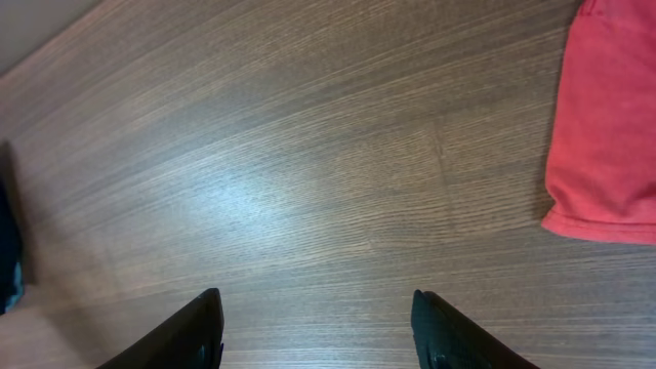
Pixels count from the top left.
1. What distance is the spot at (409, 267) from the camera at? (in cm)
29.6 centimeters.
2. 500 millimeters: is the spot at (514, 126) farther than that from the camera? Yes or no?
No.
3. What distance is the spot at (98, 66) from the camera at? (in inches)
17.1 inches.
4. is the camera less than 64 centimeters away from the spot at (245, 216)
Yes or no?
Yes.
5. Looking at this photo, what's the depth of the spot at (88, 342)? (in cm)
46.8 centimeters.
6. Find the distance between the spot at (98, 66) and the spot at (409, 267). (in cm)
45.8 centimeters.
